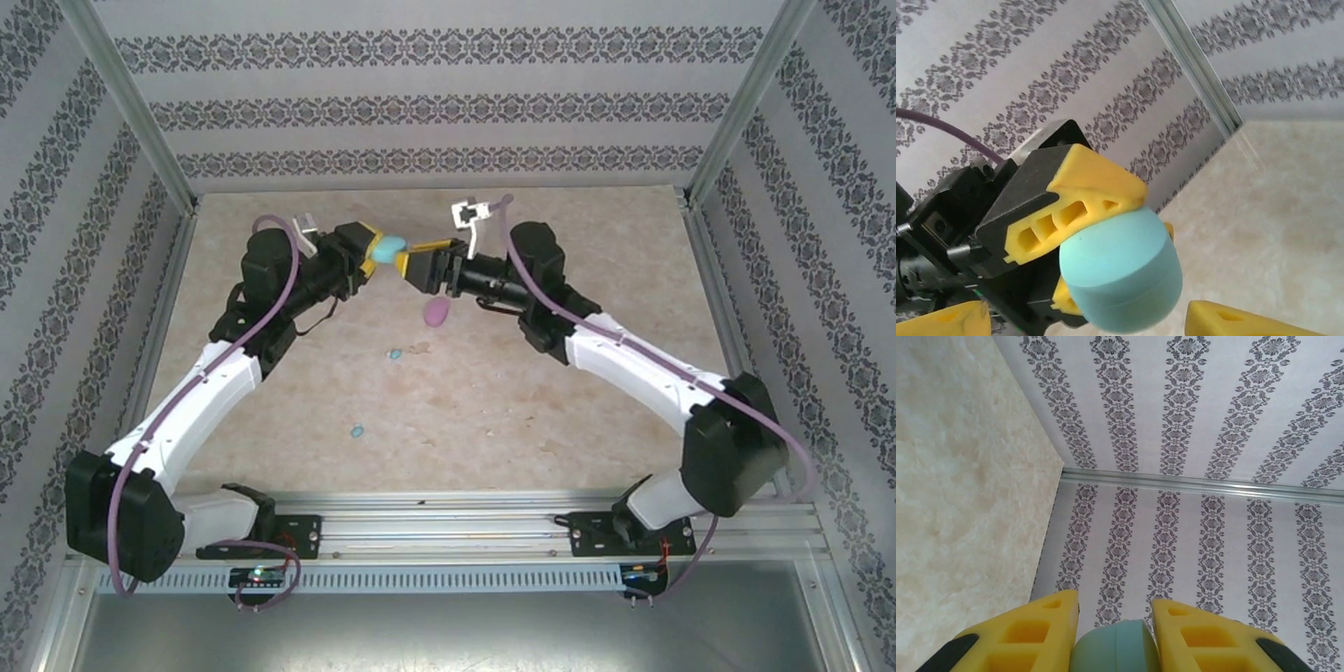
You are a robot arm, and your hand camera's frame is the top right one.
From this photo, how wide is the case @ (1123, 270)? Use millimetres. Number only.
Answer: 40
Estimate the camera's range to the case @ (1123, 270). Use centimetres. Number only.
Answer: 10.1
